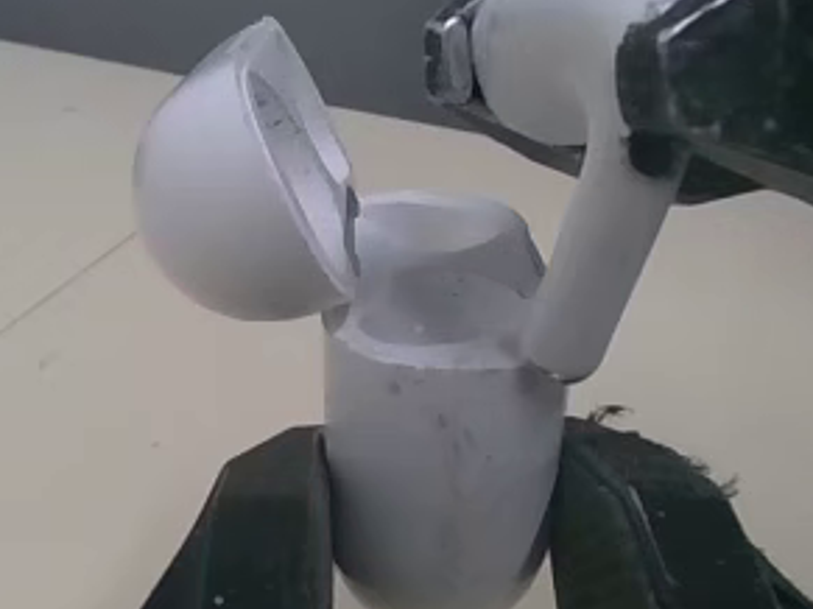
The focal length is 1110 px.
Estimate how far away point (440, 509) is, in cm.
8.4
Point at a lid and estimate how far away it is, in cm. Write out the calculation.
Location: (236, 180)
Edge pixels: (186, 75), (306, 315)
Apparent span = √((306 - 186)² + (315 - 75)²) = 268 px
Real span ≈ 2.0 cm
Distance = focal length · real span / apparent span = 1110 · 2.0 / 268 = 8.3 cm
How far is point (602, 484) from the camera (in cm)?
7.9
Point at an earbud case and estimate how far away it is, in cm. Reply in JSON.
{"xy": [434, 409], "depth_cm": 8.1}
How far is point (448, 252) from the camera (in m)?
0.083
